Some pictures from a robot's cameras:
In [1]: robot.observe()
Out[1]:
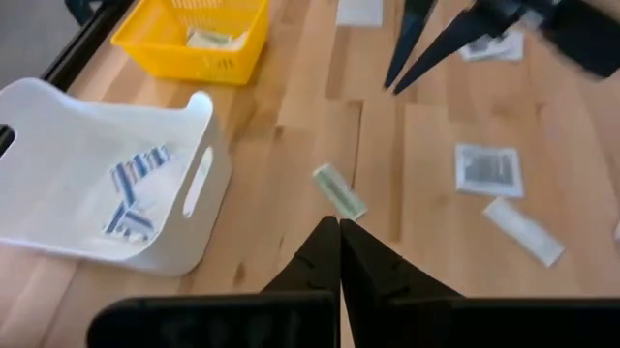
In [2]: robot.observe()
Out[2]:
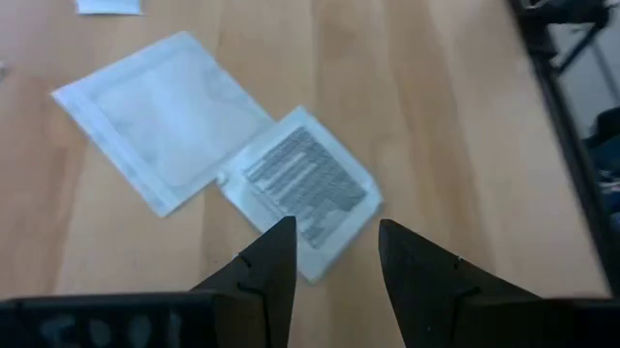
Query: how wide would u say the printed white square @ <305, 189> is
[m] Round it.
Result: 0.06
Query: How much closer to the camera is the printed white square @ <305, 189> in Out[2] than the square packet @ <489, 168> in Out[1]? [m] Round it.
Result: 0.16
